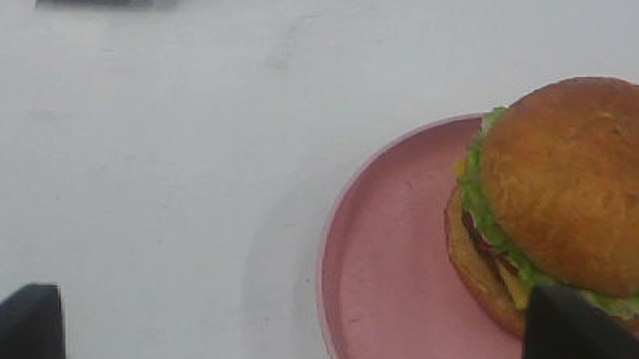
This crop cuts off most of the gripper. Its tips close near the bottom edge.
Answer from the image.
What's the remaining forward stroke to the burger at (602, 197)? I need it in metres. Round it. Around 0.17 metres forward.
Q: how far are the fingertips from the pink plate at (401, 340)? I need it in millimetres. Around 260 millimetres to the pink plate at (401, 340).
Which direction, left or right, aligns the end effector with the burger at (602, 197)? Confirmed: right.
